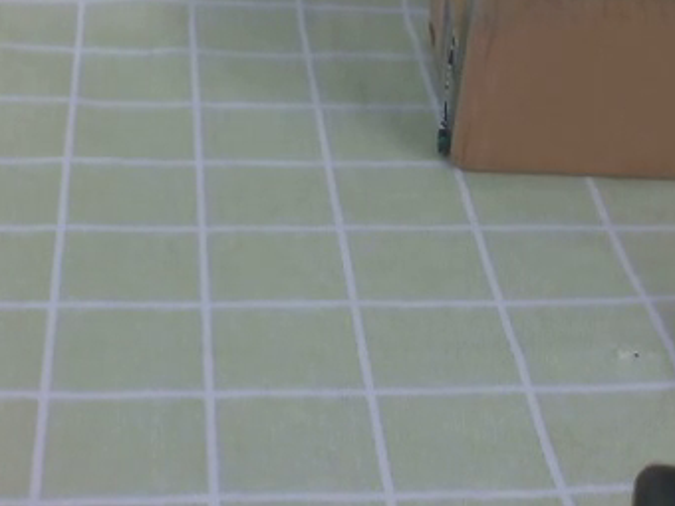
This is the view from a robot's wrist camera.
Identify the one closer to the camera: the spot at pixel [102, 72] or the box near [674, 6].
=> The box near [674, 6].
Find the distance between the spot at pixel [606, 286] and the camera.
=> 412mm.
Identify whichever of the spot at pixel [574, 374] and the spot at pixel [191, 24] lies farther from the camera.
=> The spot at pixel [191, 24].
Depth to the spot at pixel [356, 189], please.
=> 442mm.
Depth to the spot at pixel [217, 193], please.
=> 434mm.
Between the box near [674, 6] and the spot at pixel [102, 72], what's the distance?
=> 219mm.
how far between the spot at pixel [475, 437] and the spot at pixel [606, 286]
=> 87mm.
